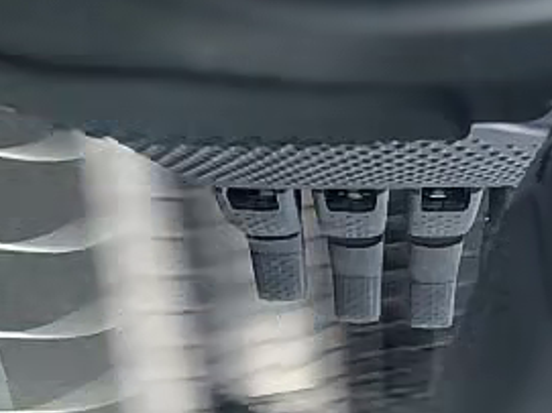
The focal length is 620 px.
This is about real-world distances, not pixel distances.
What is the Euclidean distance between the spot at (104, 70) and the spot at (548, 7)? A rough figure will do. 4 cm or so.
Length of the straight line joining the spot at (524, 312) and the spot at (343, 249)? A rough figure will do. It's about 11 cm.
Any idea how far the spot at (233, 114) is from the spot at (465, 357)? A rough figure will do. Close to 3 cm.
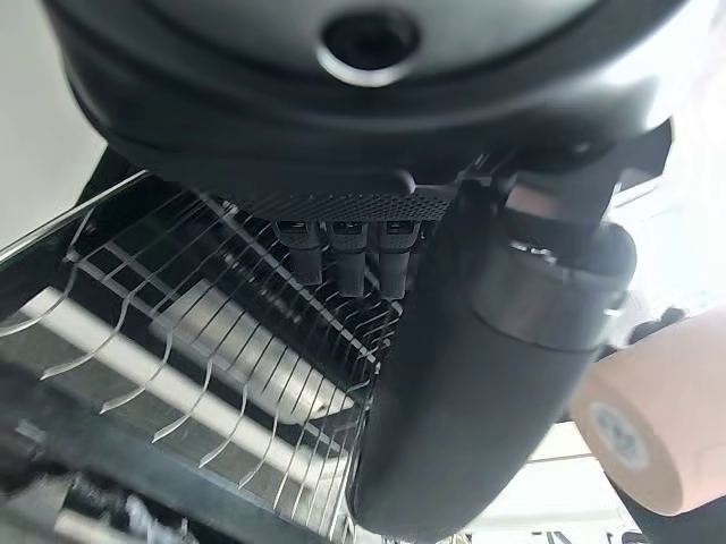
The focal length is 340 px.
What is the Euclidean distance between the spot at (422, 449) and the spot at (64, 256)? A rough figure will do. 25 cm or so.
Length of the straight line joining the spot at (194, 181) and the spot at (450, 224)? A rough figure will do. It's about 5 cm.
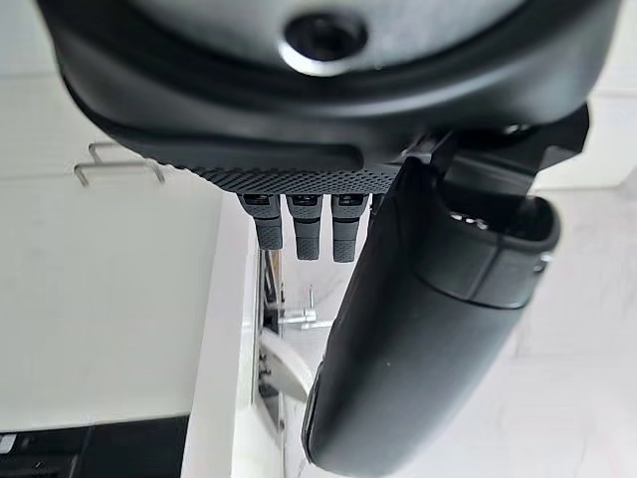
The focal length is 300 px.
What is the Euclidean distance between the spot at (433, 264) and the spot at (344, 420)? A rough figure will do. 6 cm or so.
Length of the straight line joining the spot at (176, 393) and the spot at (230, 429)? A rough figure will do. It's about 8 cm.
